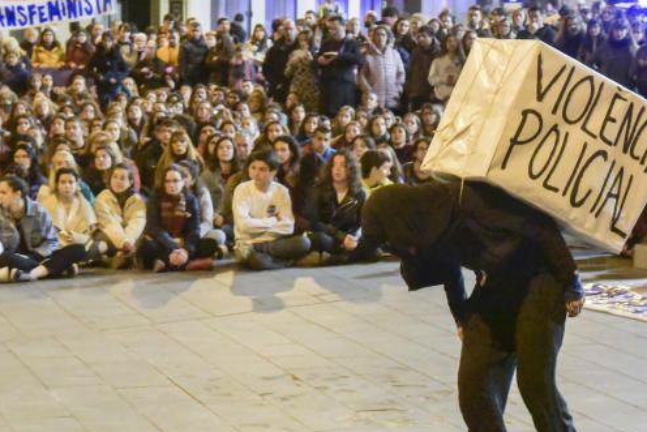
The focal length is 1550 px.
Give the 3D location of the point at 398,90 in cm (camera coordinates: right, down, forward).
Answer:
(99, -166, 2054)

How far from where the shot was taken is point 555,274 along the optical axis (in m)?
6.43

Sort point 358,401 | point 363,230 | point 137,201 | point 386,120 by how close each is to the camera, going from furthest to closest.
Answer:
1. point 386,120
2. point 137,201
3. point 358,401
4. point 363,230

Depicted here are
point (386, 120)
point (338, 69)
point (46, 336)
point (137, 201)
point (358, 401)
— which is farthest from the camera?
point (338, 69)

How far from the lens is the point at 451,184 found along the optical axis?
252 inches

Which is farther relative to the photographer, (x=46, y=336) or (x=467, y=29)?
(x=467, y=29)

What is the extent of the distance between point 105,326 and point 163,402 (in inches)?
90.5

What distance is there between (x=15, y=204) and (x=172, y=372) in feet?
13.4

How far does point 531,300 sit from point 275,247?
702 centimetres

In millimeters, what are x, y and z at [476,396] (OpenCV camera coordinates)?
(633, 743, 6442)

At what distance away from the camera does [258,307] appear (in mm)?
11495

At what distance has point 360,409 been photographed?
8.36 m

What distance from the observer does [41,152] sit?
14.8 metres

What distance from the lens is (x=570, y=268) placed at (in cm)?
637

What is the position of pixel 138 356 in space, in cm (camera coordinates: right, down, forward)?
(-115, 88, 967)

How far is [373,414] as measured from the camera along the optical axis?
8.25 m

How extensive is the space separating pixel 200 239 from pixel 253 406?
196 inches

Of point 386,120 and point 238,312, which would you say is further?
point 386,120

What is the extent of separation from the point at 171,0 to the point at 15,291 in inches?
729

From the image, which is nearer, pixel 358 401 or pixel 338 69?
pixel 358 401

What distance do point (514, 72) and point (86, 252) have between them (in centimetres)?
710

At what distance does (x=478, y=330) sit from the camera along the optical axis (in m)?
6.52

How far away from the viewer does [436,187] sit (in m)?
6.43
